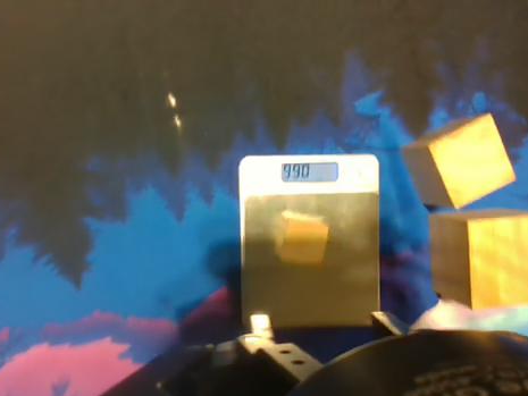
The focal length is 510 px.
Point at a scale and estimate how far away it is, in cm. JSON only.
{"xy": [309, 193], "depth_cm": 38.1}
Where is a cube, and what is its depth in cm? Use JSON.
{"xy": [455, 159], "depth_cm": 35.0}
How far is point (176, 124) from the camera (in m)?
0.379
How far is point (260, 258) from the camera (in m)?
0.381
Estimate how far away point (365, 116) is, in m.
0.392
